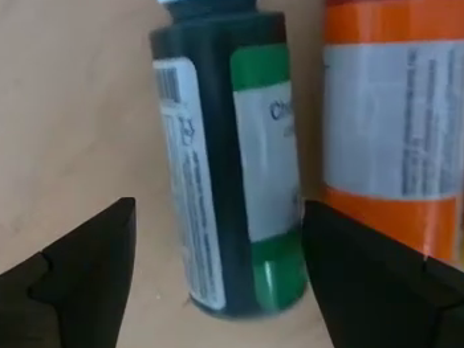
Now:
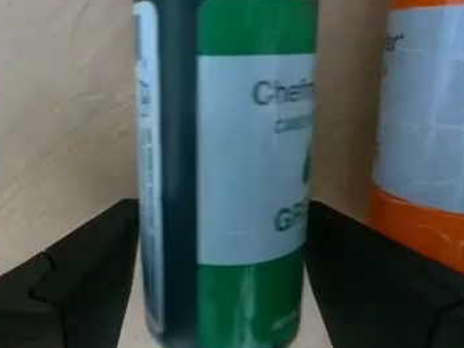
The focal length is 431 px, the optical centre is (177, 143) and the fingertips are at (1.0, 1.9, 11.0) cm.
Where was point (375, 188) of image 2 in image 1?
[322, 181]
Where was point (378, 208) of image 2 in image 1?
[324, 196]
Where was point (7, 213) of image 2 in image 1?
[45, 213]
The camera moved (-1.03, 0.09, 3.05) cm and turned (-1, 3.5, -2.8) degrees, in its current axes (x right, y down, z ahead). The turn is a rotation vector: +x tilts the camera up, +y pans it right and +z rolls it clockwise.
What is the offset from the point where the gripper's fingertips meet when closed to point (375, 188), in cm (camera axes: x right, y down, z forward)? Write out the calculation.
In image 1: (322, 181)
Lens distortion: small
With the camera's turn undone = (322, 181) rotated by (1, -3.5, 2.8) degrees = (291, 179)
Parallax in x = 291 - 375 = -84 px
Pixels from centre = 291 - 177 = 114 px
Depth = (focal length × move right - pixels from centre × move ahead) / parallax = (431 × (-1.03) - 114 × 3.05) / (-84) = (-443.93 - 347.7) / (-84) = -791.63 / (-84) = 9.4 cm
Right of the camera = (x - centre x) × depth / focal length = (375 - 177) × 9.4 / 431 = 4.3 cm
Down from the camera = (y - centre y) × depth / focal length = (188 - 143) × 9.4 / 431 = 1.0 cm
Offset = (right, down, depth) - fingertips = (4.3, 1.0, 9.4) - (1.0, 1.9, 11.0) = (3.3, -0.9, -1.6) cm
Between the fingers? maybe
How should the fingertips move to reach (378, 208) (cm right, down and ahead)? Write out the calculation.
In image 1: (324, 196)
Lens distortion: small
With the camera's turn undone = (324, 196) rotated by (1, -3.5, 2.8) degrees = (292, 194)
Parallax in x = 292 - 378 = -86 px
Pixels from centre = 292 - 177 = 115 px
Depth = (focal length × move right - pixels from centre × move ahead) / parallax = (431 × (-1.03) - 115 × 3.05) / (-86) = (-443.93 - 350.75) / (-86) = -794.68 / (-86) = 9.2 cm
Right of the camera = (x - centre x) × depth / focal length = (378 - 177) × 9.2 / 431 = 4.3 cm
Down from the camera = (y - centre y) × depth / focal length = (208 - 143) × 9.2 / 431 = 1.4 cm
Offset = (right, down, depth) - fingertips = (4.3, 1.4, 9.2) - (1.0, 1.9, 11.0) = (3.3, -0.5, -1.8) cm
Between the fingers? maybe
